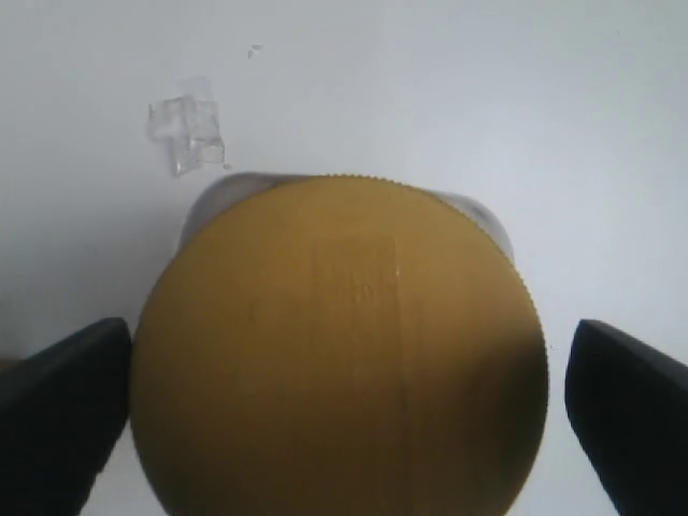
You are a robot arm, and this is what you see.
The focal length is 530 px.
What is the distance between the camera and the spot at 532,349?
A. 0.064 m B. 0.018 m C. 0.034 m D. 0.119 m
D

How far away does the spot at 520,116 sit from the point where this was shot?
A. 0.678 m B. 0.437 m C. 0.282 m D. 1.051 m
C

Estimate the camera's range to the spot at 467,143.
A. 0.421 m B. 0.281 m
B

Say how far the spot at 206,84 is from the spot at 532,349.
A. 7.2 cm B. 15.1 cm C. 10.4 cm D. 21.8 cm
D

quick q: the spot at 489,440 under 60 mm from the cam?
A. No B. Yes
A

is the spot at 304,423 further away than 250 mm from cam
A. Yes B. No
B

